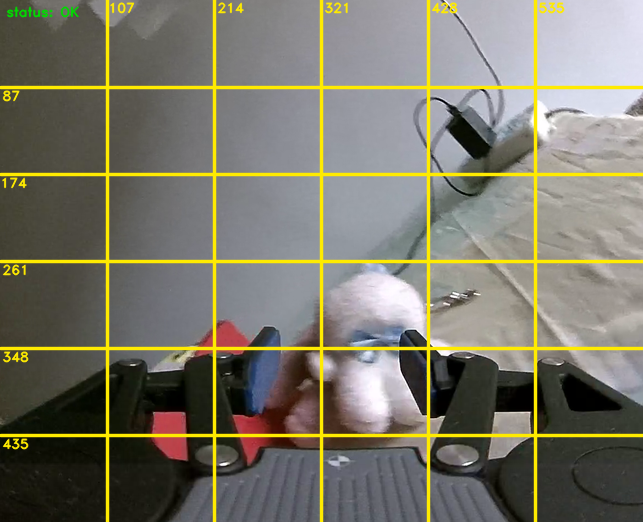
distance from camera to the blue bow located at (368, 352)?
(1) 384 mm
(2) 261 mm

2

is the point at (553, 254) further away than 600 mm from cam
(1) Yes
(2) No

2

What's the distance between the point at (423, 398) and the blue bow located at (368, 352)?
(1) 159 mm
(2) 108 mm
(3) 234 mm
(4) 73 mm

1

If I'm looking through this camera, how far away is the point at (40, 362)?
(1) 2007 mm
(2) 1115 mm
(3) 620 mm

2

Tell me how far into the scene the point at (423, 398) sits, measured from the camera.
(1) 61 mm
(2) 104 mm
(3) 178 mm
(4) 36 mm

2

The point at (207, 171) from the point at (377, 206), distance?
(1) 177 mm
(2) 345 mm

2

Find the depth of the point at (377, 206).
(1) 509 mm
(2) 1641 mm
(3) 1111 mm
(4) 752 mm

4

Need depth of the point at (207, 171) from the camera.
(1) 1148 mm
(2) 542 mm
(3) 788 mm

3

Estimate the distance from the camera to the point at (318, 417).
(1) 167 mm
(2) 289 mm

2

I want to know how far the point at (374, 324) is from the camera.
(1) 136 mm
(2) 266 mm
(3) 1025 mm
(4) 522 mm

2

